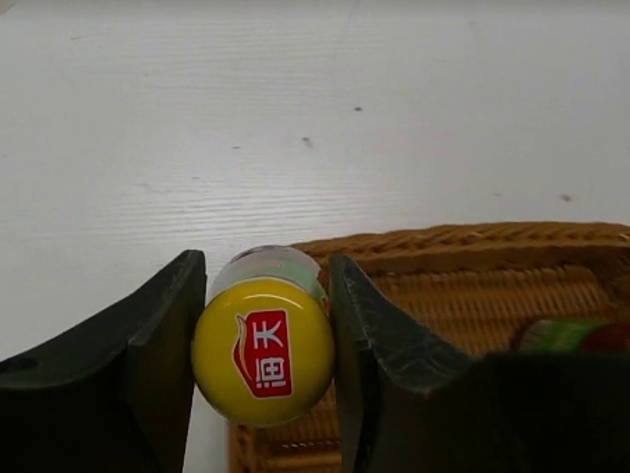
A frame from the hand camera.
Camera-to-point (264, 87) range in mm? Format: JSON

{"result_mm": 416}

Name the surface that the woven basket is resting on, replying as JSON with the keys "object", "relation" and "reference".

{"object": "woven basket", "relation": "on", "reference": "white surface"}

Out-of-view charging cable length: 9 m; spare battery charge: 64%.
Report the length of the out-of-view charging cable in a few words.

9 m

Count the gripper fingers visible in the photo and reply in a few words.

two fingers

distance camera point (142, 211)
Answer in mm. Format: JSON

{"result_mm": 389}

Work out how far the cap at (264, 353) is from point (264, 87). Answer in mm. Format: JSON

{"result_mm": 334}

Who's closer to the camera, point (448, 309) or the cap at (264, 353)? Format: JSON

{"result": "cap at (264, 353)"}

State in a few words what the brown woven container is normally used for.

holding or carrying items

